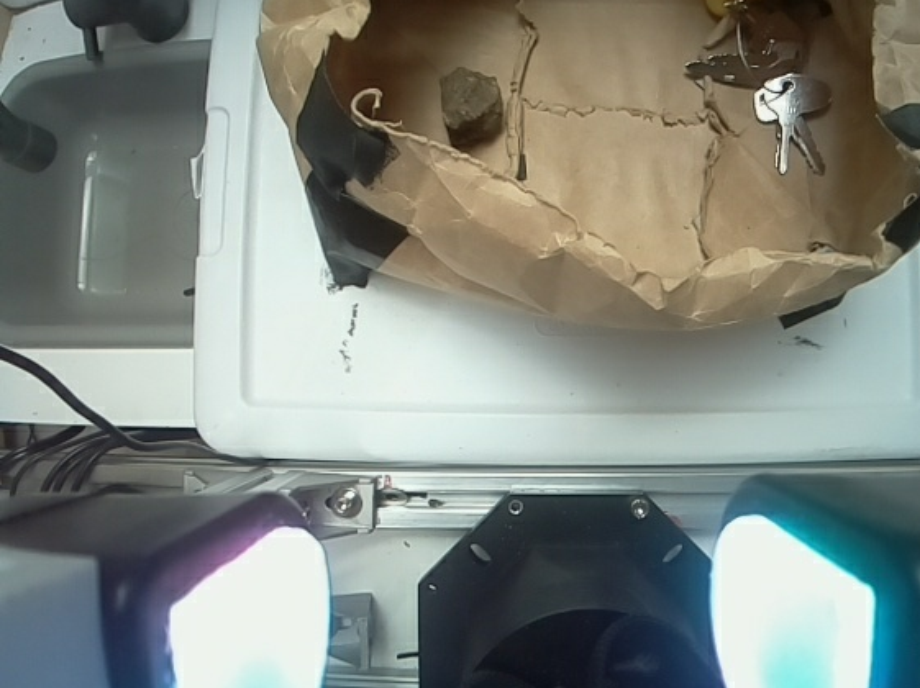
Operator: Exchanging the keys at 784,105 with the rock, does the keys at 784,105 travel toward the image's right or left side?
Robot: Left.
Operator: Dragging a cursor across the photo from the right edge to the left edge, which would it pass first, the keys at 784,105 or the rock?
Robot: The keys.
